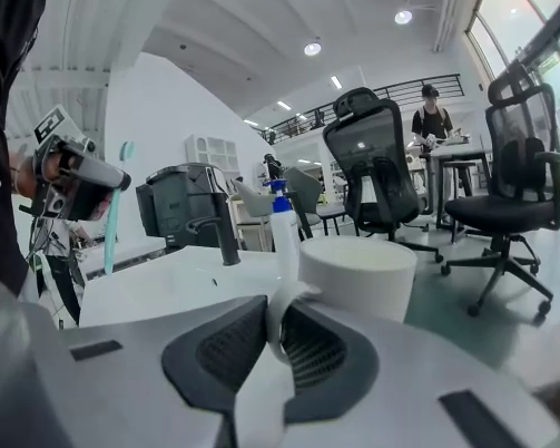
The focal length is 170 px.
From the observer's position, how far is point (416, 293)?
0.72 meters

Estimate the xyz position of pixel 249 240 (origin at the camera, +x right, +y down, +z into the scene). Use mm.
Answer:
(-339, 184, 1877)

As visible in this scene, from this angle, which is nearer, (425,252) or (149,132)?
(425,252)

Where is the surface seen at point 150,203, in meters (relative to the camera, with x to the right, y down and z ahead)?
(-1.357, -0.204, 1.491)

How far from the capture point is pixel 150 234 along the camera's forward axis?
151.5 centimetres

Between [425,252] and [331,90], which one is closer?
[425,252]

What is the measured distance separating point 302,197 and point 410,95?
5.72 metres

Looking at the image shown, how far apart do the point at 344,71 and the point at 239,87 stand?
3.92 metres

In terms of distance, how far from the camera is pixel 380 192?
85.2 centimetres

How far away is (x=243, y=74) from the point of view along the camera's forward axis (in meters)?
4.82

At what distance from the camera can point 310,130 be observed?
18.069 feet

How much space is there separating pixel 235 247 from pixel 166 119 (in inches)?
117.04

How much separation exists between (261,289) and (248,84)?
288.16 inches

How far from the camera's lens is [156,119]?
1961 millimetres

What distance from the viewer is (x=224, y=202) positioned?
15.13 inches

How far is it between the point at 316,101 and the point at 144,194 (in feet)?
20.85

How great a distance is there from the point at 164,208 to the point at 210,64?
19.339ft

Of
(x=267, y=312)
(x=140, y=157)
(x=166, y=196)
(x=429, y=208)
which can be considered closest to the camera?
(x=267, y=312)

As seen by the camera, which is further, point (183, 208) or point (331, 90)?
point (331, 90)

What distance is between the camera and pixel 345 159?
1.00 metres

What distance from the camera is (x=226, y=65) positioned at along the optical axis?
13.849ft

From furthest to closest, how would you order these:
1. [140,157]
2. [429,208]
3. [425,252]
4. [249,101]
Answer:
[249,101], [140,157], [425,252], [429,208]

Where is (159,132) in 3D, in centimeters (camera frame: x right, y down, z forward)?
(-185.5, -140.4, 203.2)
